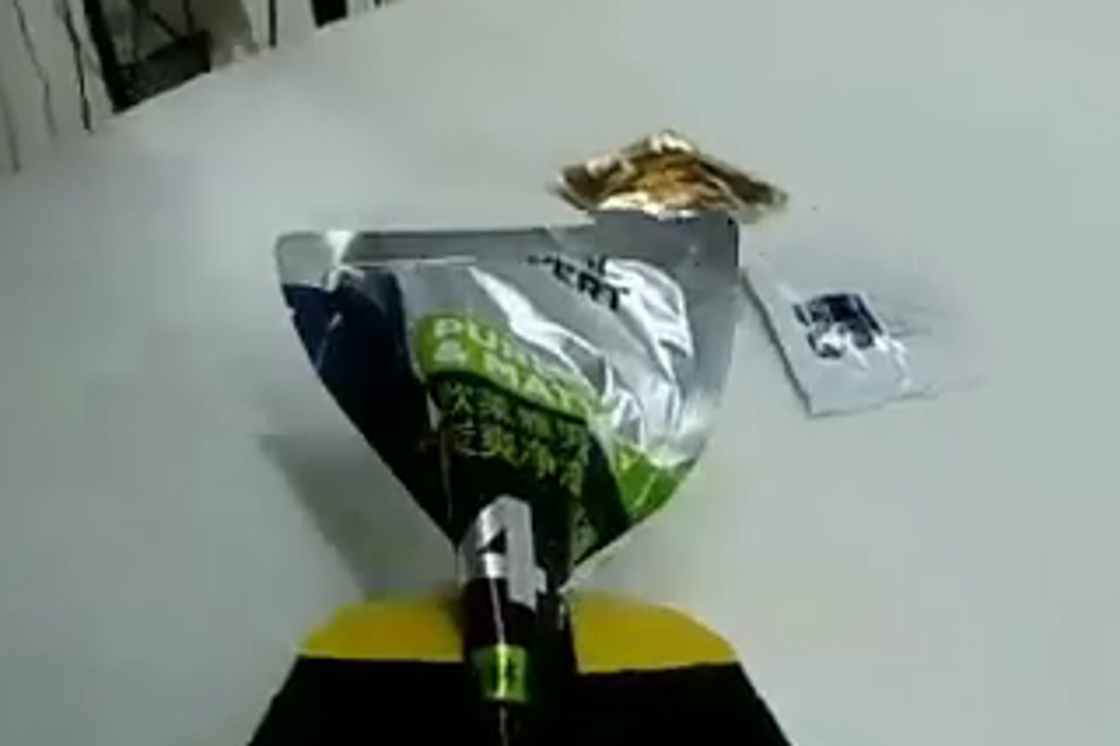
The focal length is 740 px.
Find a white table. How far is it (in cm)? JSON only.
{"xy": [1097, 478], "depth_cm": 15.2}
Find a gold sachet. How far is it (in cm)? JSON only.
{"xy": [666, 176], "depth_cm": 27.8}
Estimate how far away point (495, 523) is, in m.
0.100
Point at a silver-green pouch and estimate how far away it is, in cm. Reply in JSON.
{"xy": [526, 380], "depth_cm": 12.8}
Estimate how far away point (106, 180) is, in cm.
32.3
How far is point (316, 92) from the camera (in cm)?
37.3
